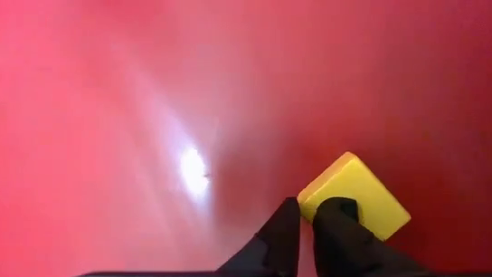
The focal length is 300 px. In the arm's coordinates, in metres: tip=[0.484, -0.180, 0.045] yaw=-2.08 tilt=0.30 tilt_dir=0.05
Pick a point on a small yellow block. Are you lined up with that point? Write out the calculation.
Small yellow block: pixel (347, 180)
Going straight down, the gripper lands at: (316, 195)
Gap right in the image ≈ 0.012 m
Gap up in the image ≈ 0.014 m
Image right, in the arm's axes = (cos(yaw), sin(yaw)) = (cos(-2.08), sin(-2.08)) = (-0.487, -0.873)
Image up, in the arm's axes = (-sin(yaw), cos(yaw)) = (0.873, -0.487)
Move = gap right · image right + gap up · image up = 0.012 · (-0.487, -0.873) + 0.014 · (0.873, -0.487) = (0.006, -0.017) m
Goal = tip + move = (0.484, -0.180) + (0.006, -0.017) = (0.490, -0.197) m
Length of the move = √(0.006² + (-0.017)²) = 0.018 m
Lined up (within 0.02 m)? 0.018 < 0.02, so yes
